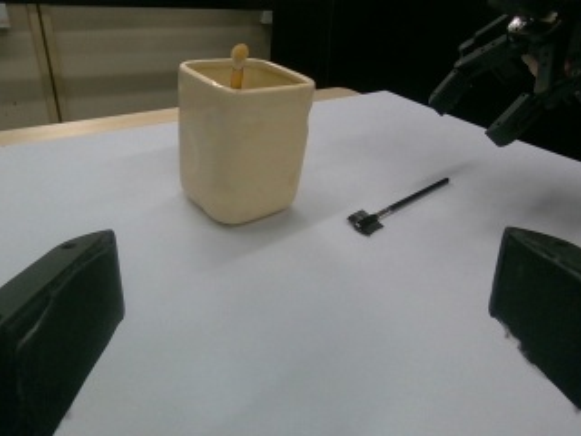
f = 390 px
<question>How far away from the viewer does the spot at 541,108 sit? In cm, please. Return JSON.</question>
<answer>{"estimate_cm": 31.3}</answer>
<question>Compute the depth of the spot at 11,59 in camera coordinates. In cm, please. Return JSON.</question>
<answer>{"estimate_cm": 117.5}</answer>
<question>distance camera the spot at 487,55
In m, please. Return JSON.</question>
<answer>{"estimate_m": 0.369}</answer>
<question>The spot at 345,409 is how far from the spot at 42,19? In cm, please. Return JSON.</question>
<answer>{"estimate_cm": 147.1}</answer>
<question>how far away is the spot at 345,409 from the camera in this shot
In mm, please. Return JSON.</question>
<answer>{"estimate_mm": 198}</answer>
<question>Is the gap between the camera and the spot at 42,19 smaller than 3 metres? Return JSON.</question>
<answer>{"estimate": true}</answer>
